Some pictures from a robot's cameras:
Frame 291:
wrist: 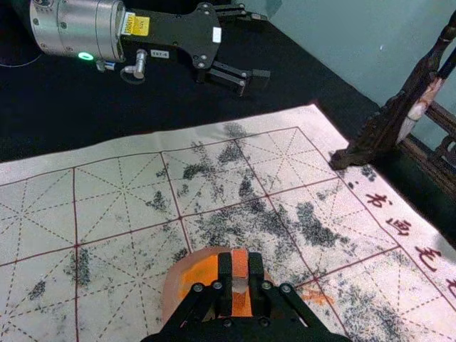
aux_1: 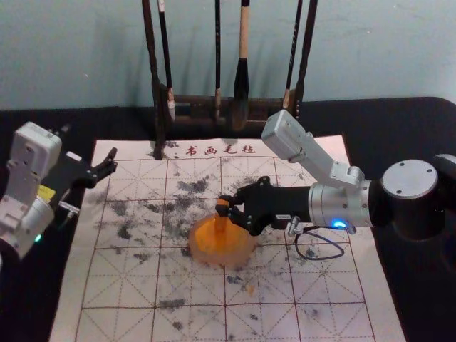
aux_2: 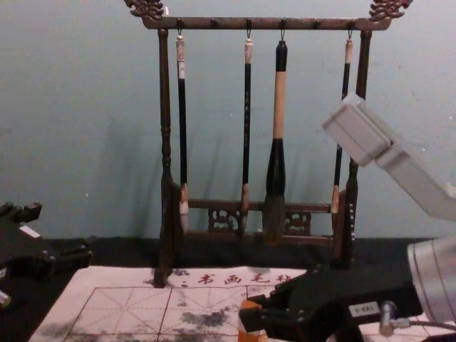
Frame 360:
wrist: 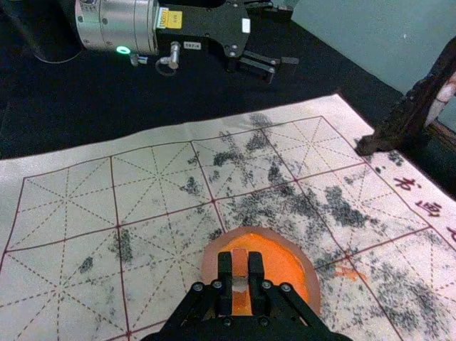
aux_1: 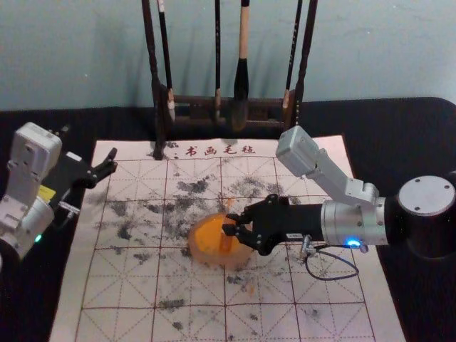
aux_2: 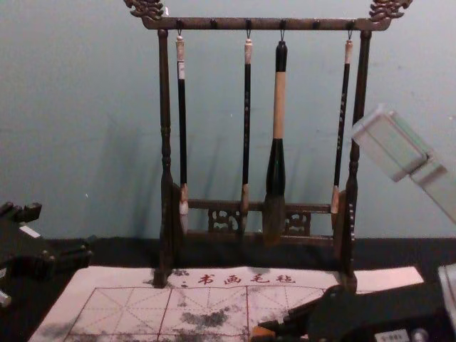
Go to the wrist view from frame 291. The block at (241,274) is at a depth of 14.9 centimeters.
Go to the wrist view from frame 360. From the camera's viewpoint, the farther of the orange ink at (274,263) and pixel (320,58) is pixel (320,58).
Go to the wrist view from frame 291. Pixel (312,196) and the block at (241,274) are 19.2 centimeters apart.
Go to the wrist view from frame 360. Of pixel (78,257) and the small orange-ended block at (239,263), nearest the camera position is the small orange-ended block at (239,263).
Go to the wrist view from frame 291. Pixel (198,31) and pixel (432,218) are 31.6 centimeters apart.
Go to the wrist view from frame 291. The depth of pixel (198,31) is 27.6 centimeters.
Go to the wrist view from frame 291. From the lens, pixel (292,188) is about 32.1 centimeters away.
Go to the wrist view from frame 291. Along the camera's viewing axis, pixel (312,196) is 31.6 centimeters out.
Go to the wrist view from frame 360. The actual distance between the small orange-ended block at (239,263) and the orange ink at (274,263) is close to 9.3 centimeters.
